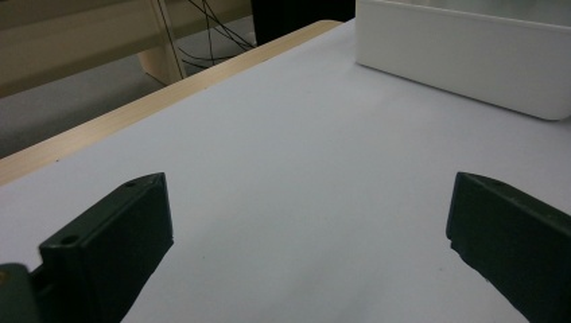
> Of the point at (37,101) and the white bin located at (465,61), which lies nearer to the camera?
white bin located at (465,61)
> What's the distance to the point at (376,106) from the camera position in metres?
0.36
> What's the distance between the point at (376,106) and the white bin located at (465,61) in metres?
0.11
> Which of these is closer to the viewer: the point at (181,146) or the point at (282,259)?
point at (282,259)
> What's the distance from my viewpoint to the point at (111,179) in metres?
0.29
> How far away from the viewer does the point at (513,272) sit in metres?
0.07
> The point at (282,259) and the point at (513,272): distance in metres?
0.16
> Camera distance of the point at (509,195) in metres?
0.08
